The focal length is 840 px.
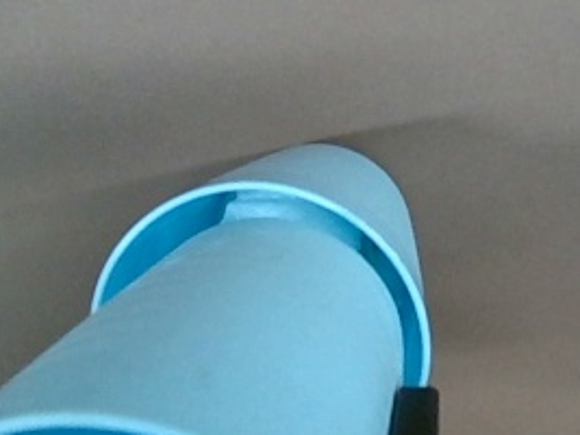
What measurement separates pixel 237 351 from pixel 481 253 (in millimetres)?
149

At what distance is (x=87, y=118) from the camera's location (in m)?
0.273

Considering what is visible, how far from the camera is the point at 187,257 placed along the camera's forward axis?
0.533ft

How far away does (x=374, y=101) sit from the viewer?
0.833 ft

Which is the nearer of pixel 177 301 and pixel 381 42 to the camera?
pixel 177 301

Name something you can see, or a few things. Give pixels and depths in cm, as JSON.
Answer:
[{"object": "held cup", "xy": [185, 403], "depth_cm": 11.6}]

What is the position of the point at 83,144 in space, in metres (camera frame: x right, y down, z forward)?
(-0.063, -0.023, 0.276)

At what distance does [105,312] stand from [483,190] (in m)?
0.143

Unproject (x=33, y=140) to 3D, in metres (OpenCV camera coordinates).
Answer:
(-0.078, -0.025, 0.278)

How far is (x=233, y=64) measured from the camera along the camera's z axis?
0.259 metres

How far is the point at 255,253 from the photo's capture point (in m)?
0.162

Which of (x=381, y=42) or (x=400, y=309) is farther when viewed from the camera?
(x=381, y=42)

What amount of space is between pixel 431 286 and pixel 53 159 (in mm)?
125

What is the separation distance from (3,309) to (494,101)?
0.173 m

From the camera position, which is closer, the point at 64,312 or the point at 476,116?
the point at 476,116

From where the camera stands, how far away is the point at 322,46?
0.252 meters

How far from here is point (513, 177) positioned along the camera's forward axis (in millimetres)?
252

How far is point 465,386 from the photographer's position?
27.6 centimetres
